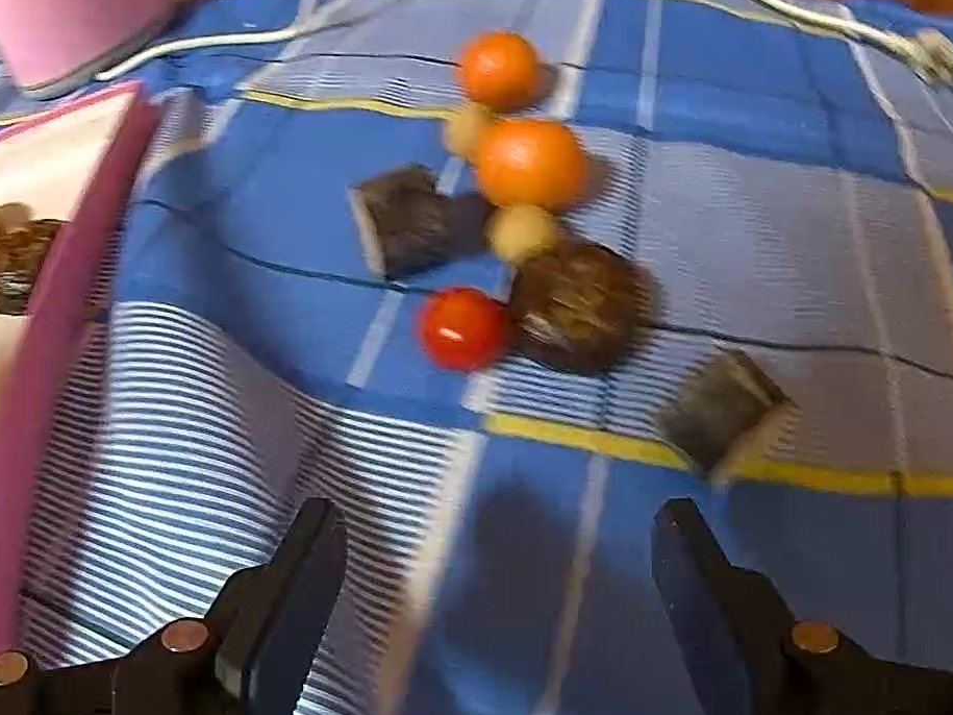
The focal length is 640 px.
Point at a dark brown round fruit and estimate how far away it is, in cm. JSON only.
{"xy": [572, 294], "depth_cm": 18.8}
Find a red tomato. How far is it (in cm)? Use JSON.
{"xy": [461, 322], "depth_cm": 18.4}
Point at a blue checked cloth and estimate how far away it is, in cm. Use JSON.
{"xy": [821, 228], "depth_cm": 23.1}
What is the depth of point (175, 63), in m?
0.346
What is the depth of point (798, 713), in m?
0.063
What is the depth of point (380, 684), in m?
0.137
